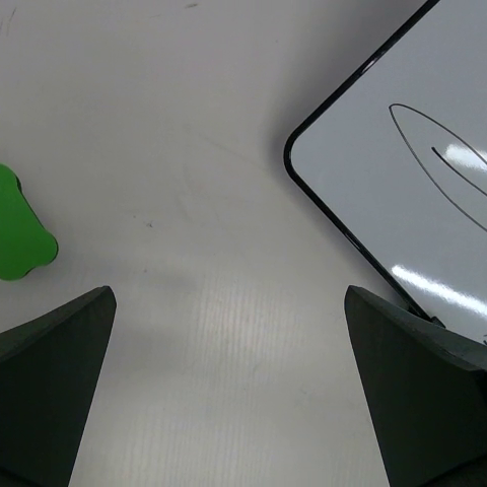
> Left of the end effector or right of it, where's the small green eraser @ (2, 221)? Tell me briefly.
Confirmed: left.
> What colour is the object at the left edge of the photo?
Bright green
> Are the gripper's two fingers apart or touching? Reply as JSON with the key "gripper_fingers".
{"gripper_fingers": "apart"}
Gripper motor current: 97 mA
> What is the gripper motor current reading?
The gripper motor current is 97 mA.
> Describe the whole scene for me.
The camera looks down at a pale, slightly marked surface, with two dark gripper fingers reaching in from the lower corners. A green object with rounded corners is partly in view on the left. On the right is part of a white board-like panel with a black edge, with a thin dark looping line and bright reflections on it.
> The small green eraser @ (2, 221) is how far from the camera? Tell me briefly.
0.250 meters, roughly.
